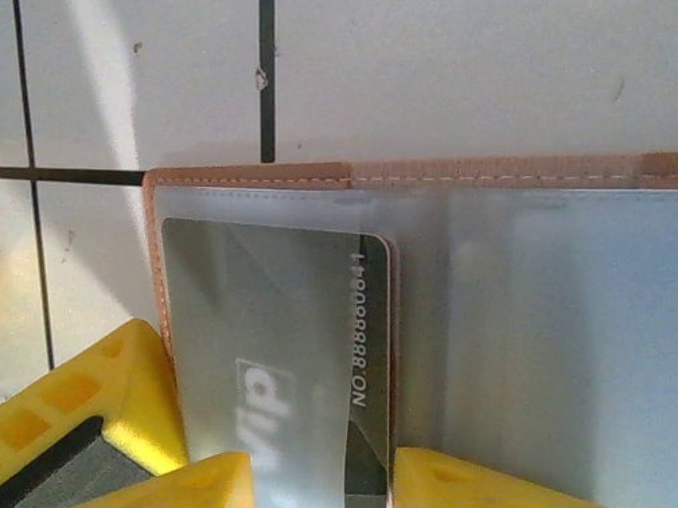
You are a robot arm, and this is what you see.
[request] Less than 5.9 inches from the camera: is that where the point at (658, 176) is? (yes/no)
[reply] Yes
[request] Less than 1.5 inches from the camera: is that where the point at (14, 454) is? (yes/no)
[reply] No
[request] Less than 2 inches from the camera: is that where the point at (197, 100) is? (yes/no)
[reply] No
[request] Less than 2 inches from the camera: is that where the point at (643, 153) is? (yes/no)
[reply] No
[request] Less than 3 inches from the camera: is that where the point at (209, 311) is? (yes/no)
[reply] No
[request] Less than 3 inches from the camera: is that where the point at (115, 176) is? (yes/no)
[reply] No
